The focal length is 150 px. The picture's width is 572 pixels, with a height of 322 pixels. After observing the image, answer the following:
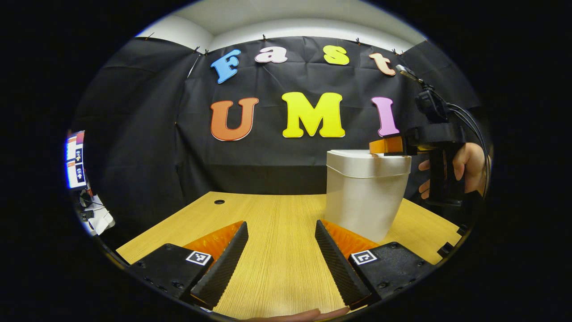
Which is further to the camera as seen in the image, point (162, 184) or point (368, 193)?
point (162, 184)

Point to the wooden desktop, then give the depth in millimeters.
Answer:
(277, 215), 502 millimeters

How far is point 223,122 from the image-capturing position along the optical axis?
28.03 inches

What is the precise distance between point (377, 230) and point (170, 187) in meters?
0.971

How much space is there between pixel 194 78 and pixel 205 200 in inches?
34.45

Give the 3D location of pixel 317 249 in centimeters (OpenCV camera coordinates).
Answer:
(8.6, 24.3, 29.2)

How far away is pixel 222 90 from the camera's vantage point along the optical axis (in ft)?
2.297

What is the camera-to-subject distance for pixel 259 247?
0.304m

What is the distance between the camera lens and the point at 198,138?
0.693 meters

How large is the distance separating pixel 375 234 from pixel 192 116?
40.18 inches

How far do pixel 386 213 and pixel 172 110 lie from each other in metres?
1.099

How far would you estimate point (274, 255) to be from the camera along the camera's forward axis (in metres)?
0.277

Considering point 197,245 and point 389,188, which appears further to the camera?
point 389,188

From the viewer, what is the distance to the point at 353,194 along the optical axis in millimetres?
259

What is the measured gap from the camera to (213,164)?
0.719 m

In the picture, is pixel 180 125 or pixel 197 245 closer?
pixel 197 245

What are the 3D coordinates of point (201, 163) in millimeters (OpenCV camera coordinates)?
(-461, -6, 712)

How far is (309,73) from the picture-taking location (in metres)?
0.680
